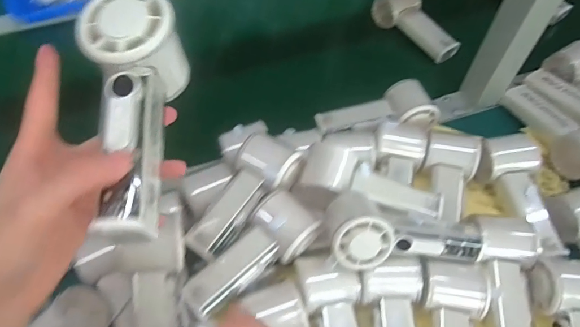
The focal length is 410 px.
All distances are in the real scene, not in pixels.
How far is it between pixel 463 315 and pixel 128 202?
1.130 ft

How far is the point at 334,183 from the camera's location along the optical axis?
44.2 centimetres

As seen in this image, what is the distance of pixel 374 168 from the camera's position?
0.511m

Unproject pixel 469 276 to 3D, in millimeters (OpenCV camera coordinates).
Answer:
(174, 112, 423)

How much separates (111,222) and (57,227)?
27 millimetres

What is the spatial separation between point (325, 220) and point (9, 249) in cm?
29.3

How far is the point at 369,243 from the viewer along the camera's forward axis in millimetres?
390

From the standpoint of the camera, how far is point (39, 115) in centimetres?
23.0

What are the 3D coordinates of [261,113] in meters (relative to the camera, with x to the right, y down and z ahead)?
(-0.058, -0.096, 0.811)

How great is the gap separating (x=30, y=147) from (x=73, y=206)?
0.052 m

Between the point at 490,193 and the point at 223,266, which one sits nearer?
the point at 223,266

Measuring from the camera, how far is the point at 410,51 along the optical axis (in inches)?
28.21

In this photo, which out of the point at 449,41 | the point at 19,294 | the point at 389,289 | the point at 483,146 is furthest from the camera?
the point at 449,41

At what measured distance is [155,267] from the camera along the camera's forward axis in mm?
376

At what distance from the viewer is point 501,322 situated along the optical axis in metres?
0.422

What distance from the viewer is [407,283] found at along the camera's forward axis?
0.419 meters

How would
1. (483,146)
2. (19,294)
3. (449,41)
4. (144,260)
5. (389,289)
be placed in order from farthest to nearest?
(449,41)
(483,146)
(389,289)
(144,260)
(19,294)

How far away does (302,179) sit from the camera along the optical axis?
17.63 inches

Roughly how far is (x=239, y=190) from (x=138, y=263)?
0.126 m

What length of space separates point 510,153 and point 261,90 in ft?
1.453

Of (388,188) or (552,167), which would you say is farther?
(552,167)

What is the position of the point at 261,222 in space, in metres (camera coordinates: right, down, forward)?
(-0.030, 0.061, 0.423)
